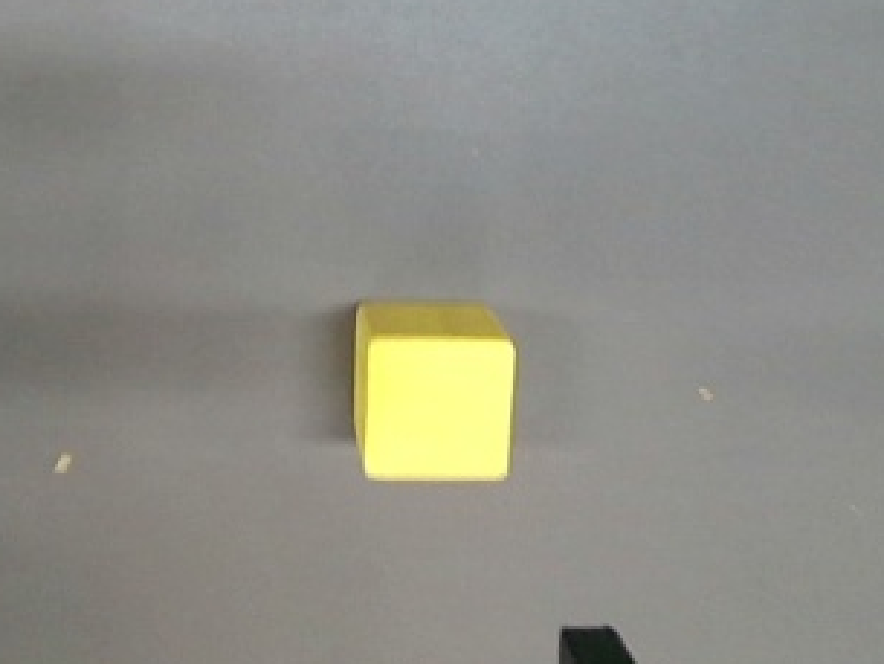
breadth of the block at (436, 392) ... 0.055 meters
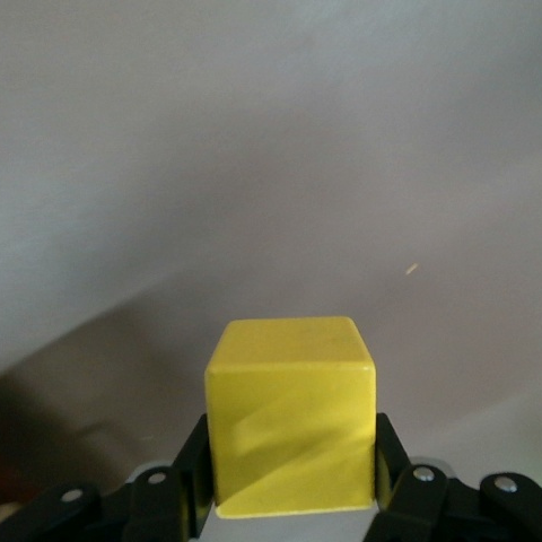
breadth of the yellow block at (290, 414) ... 0.047 meters
